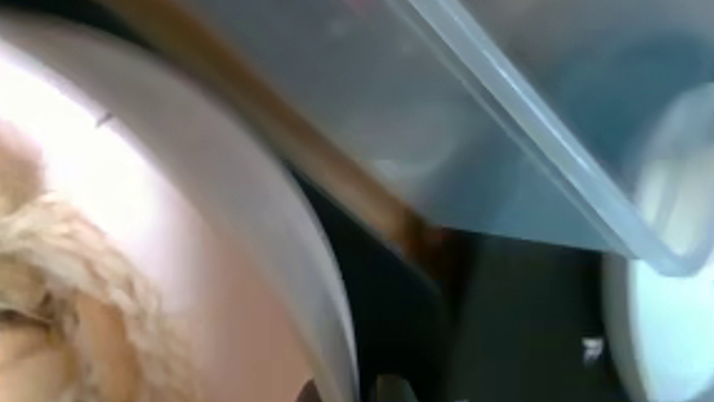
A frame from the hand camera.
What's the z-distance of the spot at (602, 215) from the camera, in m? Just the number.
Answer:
0.215
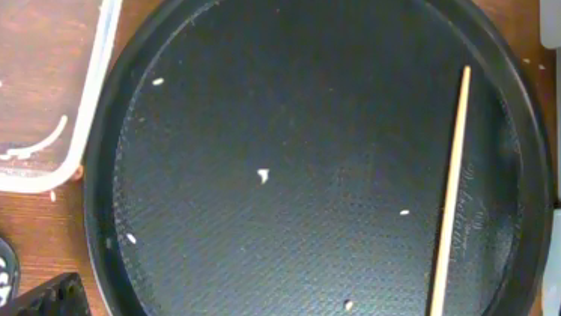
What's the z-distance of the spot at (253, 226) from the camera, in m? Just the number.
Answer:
0.345
